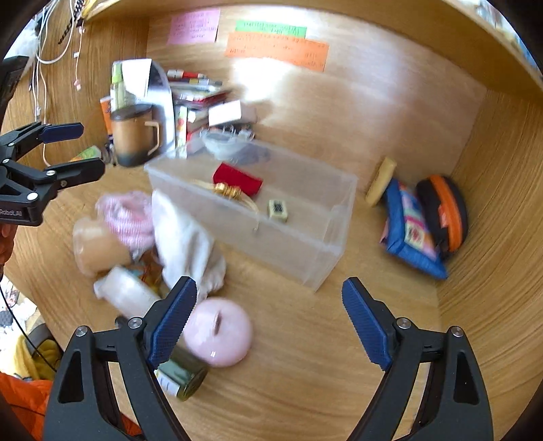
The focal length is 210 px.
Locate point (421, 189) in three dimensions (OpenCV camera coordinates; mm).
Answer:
(280, -66, 304)

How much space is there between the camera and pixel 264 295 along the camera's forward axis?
22.2 centimetres

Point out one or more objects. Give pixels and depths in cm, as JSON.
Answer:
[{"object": "small jar", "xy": [183, 380], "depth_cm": 11.3}]

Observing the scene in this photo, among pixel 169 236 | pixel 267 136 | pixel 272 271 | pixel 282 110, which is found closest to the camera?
pixel 169 236

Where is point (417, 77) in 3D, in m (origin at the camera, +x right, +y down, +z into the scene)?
(0.267, -0.263, 0.228)

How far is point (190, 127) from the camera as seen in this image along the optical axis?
357 millimetres

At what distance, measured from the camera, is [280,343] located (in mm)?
184

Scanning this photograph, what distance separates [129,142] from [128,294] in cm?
31.5

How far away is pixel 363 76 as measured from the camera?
275 millimetres

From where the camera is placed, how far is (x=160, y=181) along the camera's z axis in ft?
0.769

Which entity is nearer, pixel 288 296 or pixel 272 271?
pixel 288 296

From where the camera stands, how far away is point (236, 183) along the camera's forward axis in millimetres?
322

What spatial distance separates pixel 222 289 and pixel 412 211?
0.988ft

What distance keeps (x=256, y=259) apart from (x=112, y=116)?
370mm

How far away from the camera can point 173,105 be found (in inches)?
12.68

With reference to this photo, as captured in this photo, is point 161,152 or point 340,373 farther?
point 161,152

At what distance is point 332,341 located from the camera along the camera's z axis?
19.1cm

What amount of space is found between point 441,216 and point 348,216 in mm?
168
